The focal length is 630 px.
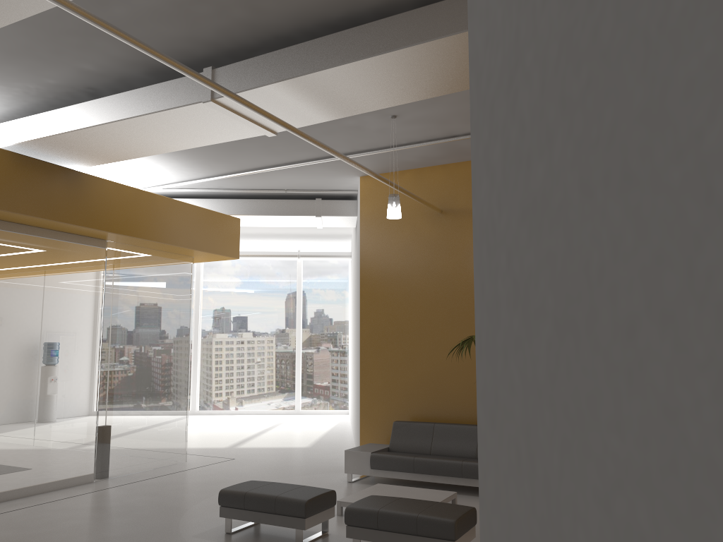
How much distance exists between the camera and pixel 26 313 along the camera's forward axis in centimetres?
768

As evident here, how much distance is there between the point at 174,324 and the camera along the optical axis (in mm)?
9856

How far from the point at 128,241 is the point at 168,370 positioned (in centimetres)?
212

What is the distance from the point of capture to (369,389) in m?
9.48

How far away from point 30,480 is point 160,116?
4.78m

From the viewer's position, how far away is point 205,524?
6.31 metres

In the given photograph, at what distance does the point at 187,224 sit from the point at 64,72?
3.53m

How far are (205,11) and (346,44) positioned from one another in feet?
3.90

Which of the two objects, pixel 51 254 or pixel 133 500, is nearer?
pixel 133 500

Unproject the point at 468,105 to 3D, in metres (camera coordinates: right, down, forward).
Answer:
(1.21, -1.88, 7.10)

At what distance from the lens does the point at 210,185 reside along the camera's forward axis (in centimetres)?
1054

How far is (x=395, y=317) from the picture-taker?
9.41 metres

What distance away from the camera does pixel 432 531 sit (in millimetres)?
4991

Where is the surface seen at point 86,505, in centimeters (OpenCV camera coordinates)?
(-312, 266, 710)

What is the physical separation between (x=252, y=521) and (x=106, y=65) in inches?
181

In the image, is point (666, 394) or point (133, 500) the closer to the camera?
point (666, 394)

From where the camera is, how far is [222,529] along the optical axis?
6.14 metres

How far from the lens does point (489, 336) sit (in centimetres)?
148

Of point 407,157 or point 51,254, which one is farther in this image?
point 407,157

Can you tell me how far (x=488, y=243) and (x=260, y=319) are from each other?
54.2 feet

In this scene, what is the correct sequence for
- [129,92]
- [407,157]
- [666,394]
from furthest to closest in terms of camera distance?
[407,157] > [129,92] > [666,394]

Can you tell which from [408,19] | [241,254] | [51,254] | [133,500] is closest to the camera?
[408,19]

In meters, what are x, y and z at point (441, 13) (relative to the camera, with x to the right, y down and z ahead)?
(0.60, -1.95, 4.72)
